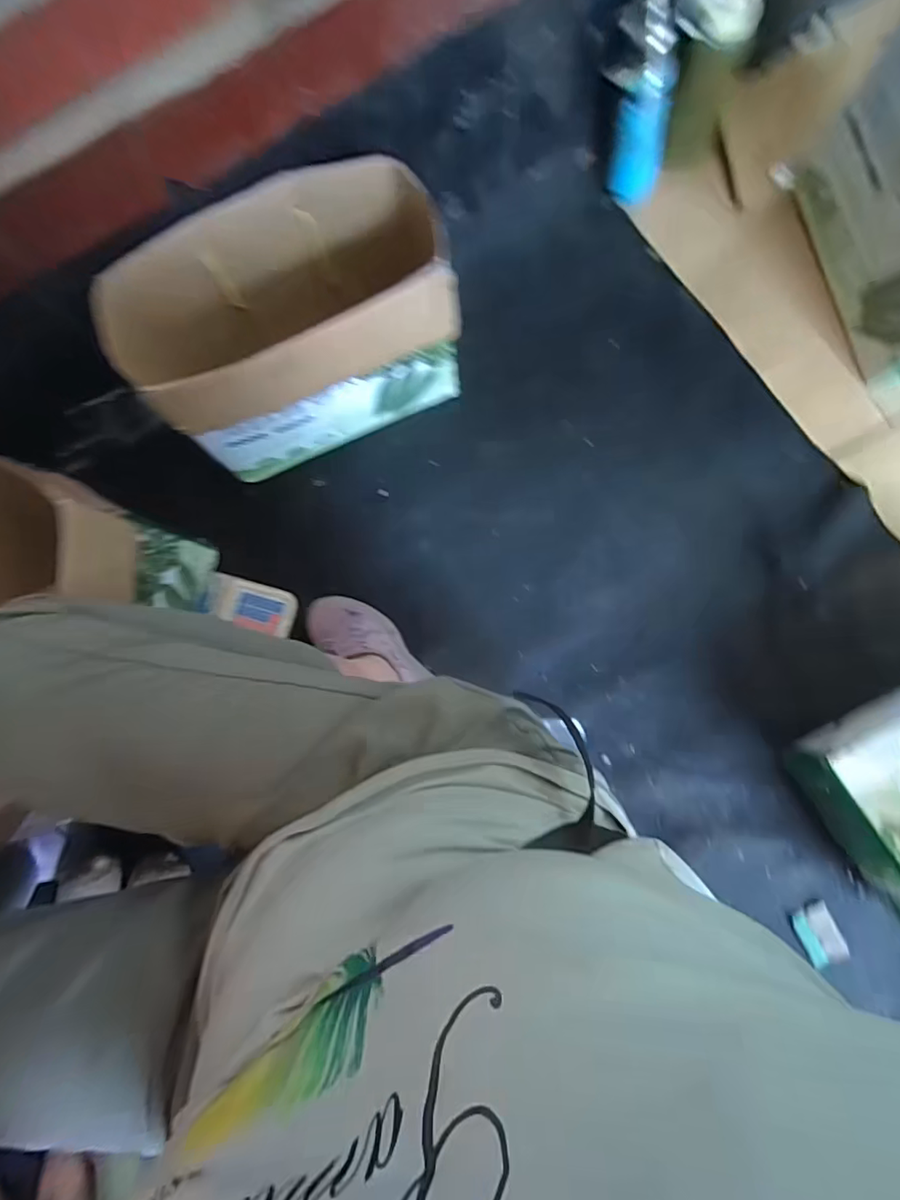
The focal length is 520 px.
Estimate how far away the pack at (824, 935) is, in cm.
69.7
